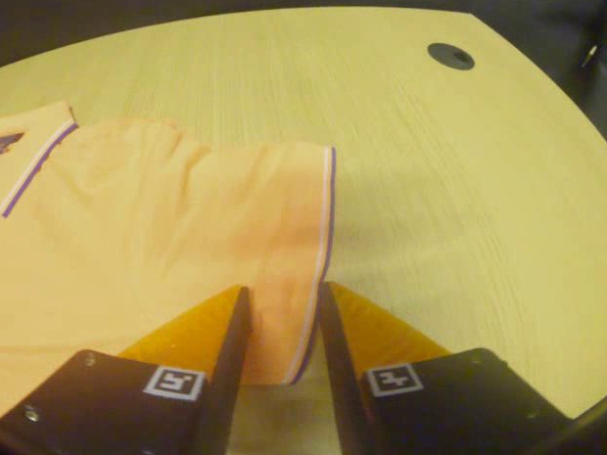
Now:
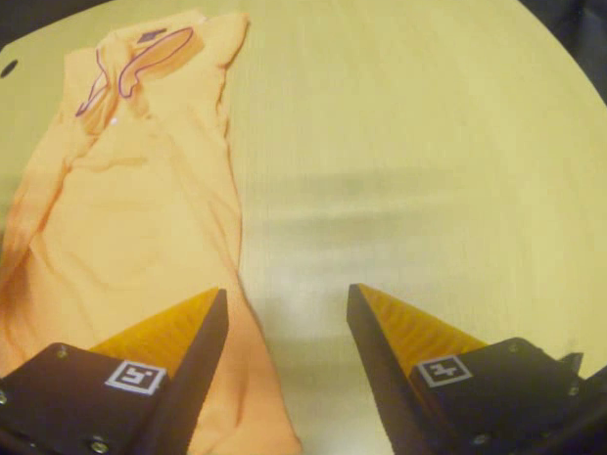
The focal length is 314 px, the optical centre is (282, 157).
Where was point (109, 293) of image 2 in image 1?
out of view
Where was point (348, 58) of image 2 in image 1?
[296, 228]
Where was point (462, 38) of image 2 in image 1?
[495, 153]
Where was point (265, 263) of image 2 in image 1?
out of view
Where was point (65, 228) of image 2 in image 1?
out of view
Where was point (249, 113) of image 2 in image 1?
hidden
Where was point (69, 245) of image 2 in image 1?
out of view
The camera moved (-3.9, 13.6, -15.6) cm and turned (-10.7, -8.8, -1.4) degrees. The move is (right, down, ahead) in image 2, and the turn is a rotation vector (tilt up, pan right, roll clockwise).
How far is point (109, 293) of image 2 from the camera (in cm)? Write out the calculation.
Match in image 1: out of view, so can't triangulate
Depth: about 20.9 cm
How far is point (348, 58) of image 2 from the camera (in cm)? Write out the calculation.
Match in image 1: (296, 228)
Lens distortion: too large to triangulate
Depth: about 32.3 cm
